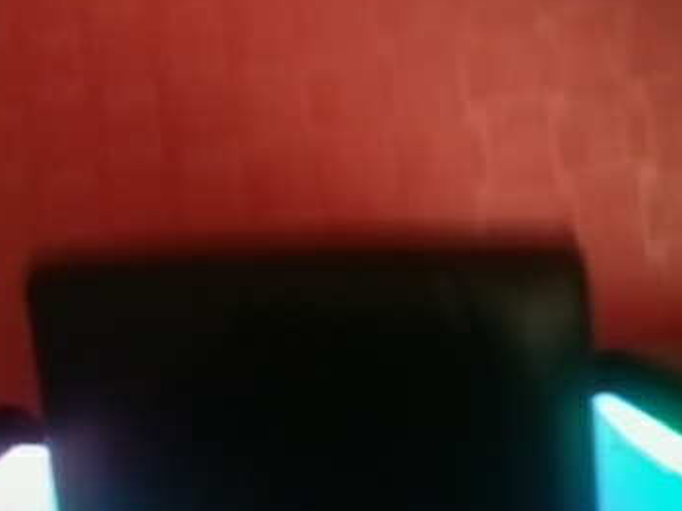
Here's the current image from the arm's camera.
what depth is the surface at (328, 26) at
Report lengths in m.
About 0.063m.
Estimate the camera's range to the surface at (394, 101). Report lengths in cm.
About 6.3cm.
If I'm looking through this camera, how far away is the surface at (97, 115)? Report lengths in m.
About 0.066m.
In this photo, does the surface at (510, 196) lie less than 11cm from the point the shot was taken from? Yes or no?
Yes.
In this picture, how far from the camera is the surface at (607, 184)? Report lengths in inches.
About 2.4in.
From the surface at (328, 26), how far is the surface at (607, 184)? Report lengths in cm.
About 3.1cm.
